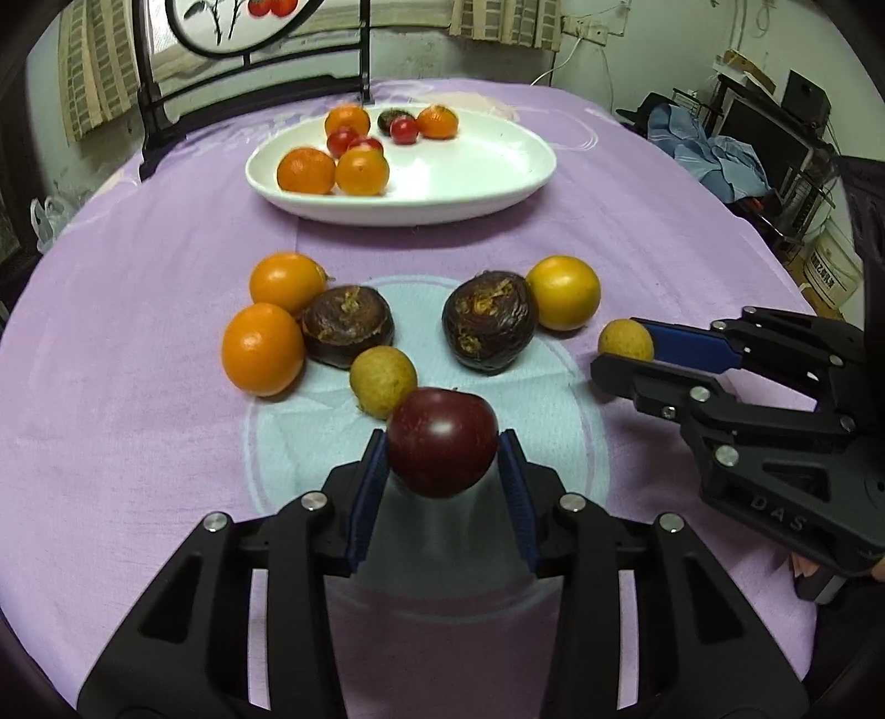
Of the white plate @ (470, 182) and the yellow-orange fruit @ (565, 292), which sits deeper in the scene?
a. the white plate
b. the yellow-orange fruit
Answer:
a.
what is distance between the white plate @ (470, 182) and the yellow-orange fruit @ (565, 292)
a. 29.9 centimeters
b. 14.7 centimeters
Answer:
b.
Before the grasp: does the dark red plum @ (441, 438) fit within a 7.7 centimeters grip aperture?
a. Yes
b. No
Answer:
a.
